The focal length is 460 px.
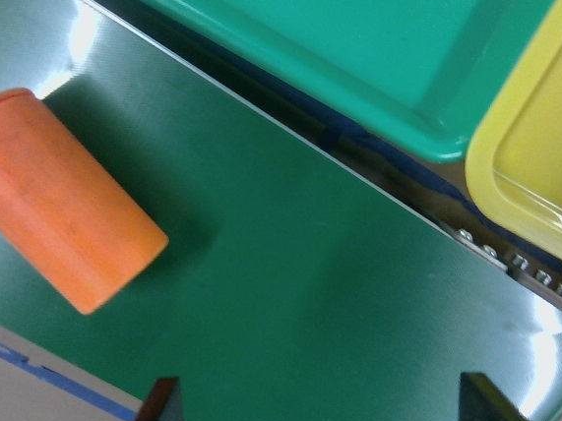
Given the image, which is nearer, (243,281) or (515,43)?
(243,281)

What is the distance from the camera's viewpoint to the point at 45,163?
0.548 feet

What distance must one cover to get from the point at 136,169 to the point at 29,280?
7.4 centimetres

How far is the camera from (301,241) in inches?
8.00

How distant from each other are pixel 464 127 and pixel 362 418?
6.28 inches

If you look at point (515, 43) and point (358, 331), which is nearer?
point (358, 331)

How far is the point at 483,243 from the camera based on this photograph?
27.9 centimetres

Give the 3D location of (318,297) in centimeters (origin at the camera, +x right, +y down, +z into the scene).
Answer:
(1.7, 4.0, 21.0)

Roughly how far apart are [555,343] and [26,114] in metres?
0.250

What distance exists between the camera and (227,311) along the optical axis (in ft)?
0.694

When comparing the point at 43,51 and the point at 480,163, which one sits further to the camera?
the point at 480,163

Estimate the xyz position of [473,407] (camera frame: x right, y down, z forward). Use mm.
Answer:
(56, 58, 132)

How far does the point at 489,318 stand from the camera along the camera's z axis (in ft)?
0.697

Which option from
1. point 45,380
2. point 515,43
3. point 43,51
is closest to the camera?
point 43,51

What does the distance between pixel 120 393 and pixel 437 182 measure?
0.809ft

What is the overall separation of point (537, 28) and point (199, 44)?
172mm

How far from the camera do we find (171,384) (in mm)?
138

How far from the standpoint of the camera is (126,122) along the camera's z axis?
19.1 centimetres

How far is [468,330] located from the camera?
8.43 inches

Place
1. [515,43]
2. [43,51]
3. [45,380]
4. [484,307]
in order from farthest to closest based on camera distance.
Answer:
[45,380]
[515,43]
[484,307]
[43,51]

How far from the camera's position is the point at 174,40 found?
9.74 inches

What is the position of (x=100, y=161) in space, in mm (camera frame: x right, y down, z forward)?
(-76, -21, 195)

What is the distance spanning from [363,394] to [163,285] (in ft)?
0.362
